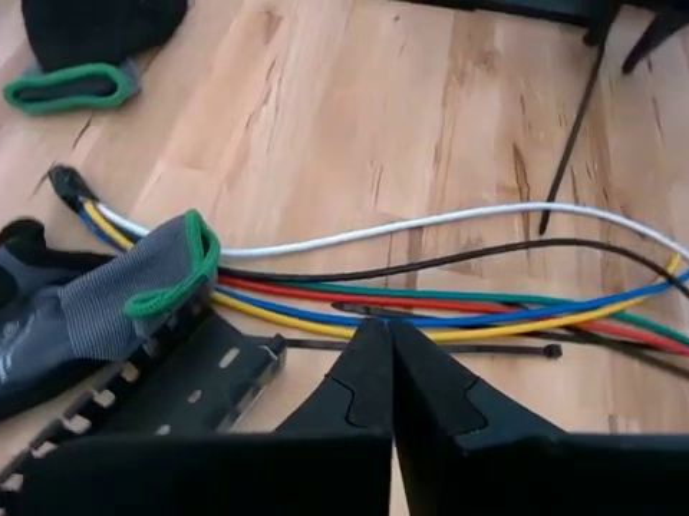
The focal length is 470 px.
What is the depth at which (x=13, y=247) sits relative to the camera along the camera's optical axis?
0.224 m

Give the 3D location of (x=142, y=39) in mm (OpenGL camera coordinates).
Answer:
(-146, 158, -337)

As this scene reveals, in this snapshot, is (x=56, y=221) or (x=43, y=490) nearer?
(x=43, y=490)

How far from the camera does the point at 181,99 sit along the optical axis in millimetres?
327

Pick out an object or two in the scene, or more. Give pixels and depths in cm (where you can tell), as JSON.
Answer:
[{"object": "cables", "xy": [461, 293]}, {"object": "grey glove", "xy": [72, 310], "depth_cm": 21.5}, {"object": "black slotted rail", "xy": [158, 394], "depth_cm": 22.8}]

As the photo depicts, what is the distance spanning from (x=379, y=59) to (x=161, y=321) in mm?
272

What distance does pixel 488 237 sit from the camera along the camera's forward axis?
30.3cm

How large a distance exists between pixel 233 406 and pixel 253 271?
8.5cm

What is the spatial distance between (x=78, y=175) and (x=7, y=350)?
0.112 metres

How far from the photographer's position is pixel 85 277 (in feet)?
0.720

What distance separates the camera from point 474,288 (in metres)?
0.283

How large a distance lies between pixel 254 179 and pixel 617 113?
299 millimetres

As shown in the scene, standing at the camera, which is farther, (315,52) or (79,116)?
(315,52)

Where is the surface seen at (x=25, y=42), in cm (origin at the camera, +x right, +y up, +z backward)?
(-23.0, 15.6, -33.5)

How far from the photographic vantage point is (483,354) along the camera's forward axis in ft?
0.860

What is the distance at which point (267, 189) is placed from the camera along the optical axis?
0.299m

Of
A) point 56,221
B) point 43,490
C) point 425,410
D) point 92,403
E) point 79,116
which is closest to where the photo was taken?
point 43,490

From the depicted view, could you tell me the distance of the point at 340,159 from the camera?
318mm
